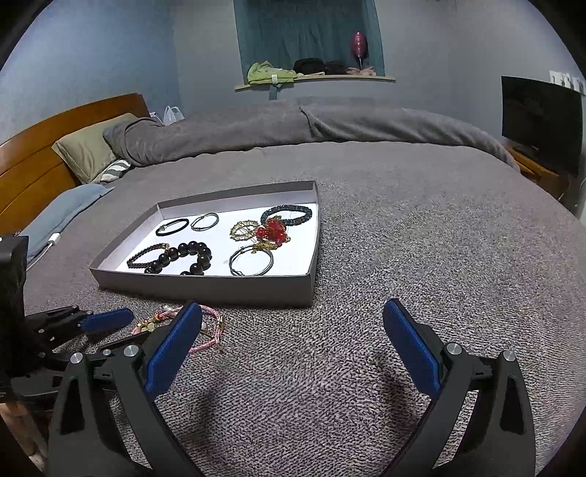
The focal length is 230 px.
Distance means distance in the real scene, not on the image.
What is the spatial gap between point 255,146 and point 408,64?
205.8 centimetres

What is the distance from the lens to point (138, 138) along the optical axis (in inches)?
35.42

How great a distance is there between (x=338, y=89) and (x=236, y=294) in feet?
7.535

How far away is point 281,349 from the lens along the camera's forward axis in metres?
0.143

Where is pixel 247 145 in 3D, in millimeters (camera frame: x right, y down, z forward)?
(-152, -338, 743)

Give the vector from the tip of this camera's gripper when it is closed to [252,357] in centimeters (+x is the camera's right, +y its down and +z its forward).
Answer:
(-2.7, 4.4, 1.1)

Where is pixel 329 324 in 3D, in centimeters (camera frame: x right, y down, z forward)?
(2.9, 6.1, 15.6)

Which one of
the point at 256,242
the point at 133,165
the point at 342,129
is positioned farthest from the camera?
the point at 133,165

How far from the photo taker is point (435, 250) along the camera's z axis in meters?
0.201

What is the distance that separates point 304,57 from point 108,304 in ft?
9.711

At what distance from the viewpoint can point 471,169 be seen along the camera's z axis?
38.7 cm

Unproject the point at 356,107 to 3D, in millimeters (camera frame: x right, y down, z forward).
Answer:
(236, -471, 675)

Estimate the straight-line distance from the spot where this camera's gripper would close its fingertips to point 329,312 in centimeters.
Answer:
5.0

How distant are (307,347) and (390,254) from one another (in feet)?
0.412

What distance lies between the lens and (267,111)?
1.015m

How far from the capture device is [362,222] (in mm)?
264

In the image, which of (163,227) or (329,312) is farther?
(163,227)

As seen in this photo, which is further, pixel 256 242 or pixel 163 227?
pixel 163 227

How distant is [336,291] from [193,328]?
121 mm

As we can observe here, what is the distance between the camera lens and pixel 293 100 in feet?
3.707

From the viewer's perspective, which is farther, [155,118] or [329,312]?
[155,118]

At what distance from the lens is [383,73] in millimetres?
1638

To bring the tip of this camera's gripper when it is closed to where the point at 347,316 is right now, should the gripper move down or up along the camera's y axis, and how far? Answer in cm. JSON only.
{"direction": "down", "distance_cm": 2.0}

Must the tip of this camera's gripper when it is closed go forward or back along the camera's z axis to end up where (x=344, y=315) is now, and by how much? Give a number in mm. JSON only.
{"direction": "forward", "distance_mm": 32}

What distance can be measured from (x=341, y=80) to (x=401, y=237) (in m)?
2.215

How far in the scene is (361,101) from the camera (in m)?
1.074

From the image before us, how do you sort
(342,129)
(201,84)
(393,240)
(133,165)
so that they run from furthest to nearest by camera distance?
(201,84) → (133,165) → (342,129) → (393,240)
